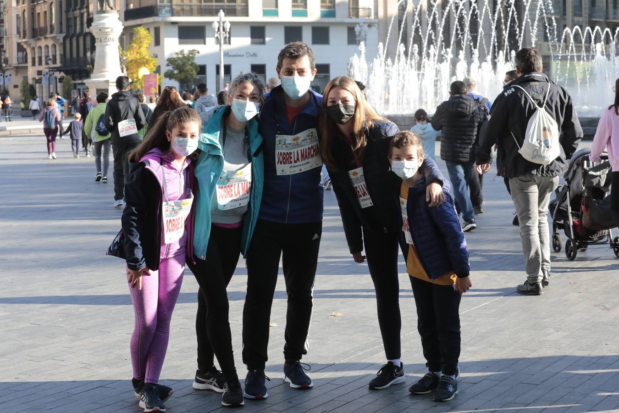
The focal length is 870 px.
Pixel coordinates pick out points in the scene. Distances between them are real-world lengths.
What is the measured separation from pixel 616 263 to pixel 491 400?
4679mm

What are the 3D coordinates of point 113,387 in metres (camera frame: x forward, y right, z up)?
(5.19, -1.17, -1.08)

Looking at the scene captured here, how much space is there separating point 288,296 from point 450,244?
1.05 metres

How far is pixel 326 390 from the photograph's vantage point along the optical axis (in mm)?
5090

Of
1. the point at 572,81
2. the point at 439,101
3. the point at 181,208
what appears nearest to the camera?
the point at 181,208

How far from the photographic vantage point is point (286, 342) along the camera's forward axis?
5316 millimetres

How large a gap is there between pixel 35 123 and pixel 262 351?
162 feet

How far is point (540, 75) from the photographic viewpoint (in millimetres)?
7590

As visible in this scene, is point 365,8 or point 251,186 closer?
point 251,186

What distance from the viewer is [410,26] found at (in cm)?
7931

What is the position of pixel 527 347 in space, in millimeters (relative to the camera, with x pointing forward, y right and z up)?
(5883, 1479, -959)

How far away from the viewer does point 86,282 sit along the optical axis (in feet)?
27.7

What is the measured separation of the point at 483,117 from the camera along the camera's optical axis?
11.9 metres

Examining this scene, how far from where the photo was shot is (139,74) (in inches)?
2149

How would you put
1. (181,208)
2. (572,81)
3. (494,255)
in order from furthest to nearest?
(572,81) → (494,255) → (181,208)

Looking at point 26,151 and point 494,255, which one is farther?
point 26,151

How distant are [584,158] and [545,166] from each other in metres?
1.71

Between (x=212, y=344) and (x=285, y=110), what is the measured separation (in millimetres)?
1408

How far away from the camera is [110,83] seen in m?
32.8

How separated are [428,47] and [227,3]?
63.9 feet

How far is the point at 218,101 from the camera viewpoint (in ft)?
51.5

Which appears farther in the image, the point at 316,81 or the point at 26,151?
the point at 316,81

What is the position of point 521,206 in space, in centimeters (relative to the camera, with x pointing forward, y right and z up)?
(762, 187, 0)
